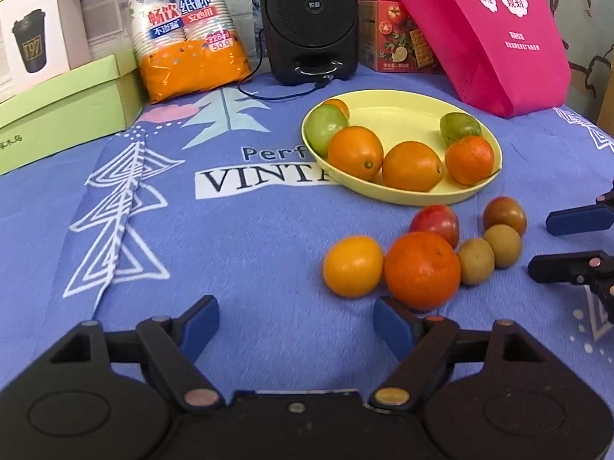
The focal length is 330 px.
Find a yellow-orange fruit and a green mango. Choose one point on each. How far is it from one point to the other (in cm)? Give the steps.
Yellow-orange fruit: at (353, 267), depth ≈ 15.6 cm
Green mango: at (324, 127), depth ≈ 25.9 cm
Offset in the image plane ≈ 10.0 cm
Depth offset = 25.9 − 15.6 = 10.3 cm
Straight-line distance = √(offset in the image plane² + depth offset²) = √(10.0² + 10.3²) = 14.4 cm
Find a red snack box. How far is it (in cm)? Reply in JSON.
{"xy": [396, 36], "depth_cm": 39.8}
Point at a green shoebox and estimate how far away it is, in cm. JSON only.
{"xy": [47, 114], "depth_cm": 29.0}
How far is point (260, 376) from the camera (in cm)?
13.2
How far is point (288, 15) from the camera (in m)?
0.345
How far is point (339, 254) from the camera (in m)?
0.161
